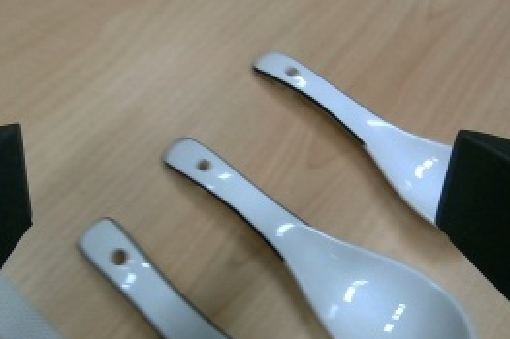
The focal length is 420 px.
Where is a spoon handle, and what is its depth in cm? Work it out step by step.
Location: (189, 157)
Opposite edges: (174, 144), (282, 230)
Apparent size = sqrt((282 - 174)**2 + (230 - 144)**2) = 138 px
Physical size ~ 5.9 cm
Depth = focal length * physical size / apparent size = 420 * 5.9 / 138 = 18.0 cm
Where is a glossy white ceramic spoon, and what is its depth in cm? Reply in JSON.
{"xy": [388, 316], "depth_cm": 15.4}
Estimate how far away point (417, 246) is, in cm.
17.8
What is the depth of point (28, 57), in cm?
21.6
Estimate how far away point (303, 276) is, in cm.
16.0
